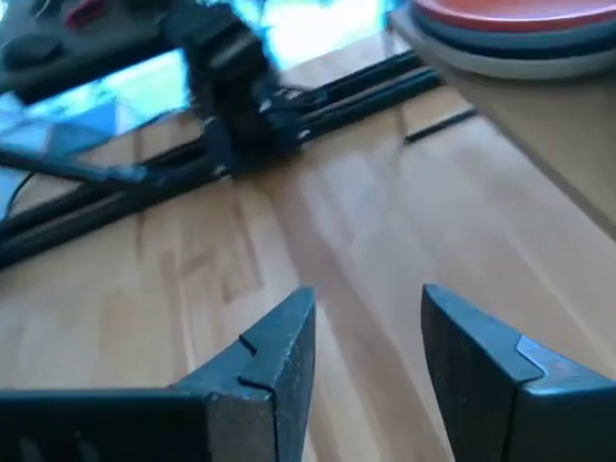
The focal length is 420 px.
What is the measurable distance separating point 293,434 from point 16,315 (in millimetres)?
522

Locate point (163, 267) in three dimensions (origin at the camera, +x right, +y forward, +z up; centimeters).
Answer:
(-15.7, 46.4, -4.0)

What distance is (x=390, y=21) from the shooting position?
34.5cm

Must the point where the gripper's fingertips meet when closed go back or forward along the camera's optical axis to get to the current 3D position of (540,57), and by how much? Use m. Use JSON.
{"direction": "forward", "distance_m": 0.129}

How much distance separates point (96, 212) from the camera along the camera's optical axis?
0.534 m

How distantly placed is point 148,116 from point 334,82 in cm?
30.9

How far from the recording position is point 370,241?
40.9 centimetres

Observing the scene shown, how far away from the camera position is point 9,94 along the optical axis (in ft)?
2.432

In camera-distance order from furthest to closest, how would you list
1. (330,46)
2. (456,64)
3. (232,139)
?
(330,46), (232,139), (456,64)

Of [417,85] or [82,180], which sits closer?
[82,180]

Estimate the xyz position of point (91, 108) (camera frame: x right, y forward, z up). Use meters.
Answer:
(-0.374, 0.740, 0.212)

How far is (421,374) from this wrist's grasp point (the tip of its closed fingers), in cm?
24.1

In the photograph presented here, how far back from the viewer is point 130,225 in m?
0.522

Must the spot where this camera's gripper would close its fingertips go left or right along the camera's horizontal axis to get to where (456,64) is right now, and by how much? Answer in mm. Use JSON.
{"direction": "right", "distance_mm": 85}

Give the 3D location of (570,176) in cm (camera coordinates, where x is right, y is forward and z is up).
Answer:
(14.3, 21.8, 3.0)

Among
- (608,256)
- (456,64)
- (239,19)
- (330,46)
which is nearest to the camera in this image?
(456,64)

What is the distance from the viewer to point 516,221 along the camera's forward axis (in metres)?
0.378

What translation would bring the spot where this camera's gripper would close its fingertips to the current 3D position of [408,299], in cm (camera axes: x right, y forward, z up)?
(7.2, 25.2, -4.1)

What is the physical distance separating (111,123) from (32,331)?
36.4 cm

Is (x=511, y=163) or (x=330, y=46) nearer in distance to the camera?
(x=511, y=163)

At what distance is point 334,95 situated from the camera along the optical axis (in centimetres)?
55.0

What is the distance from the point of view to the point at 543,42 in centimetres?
23.1

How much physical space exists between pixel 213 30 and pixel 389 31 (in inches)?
13.23

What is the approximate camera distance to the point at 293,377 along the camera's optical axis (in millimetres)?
70

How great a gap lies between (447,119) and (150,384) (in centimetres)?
41.9

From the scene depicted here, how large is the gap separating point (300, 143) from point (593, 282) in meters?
0.335

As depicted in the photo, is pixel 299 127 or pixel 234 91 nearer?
pixel 234 91
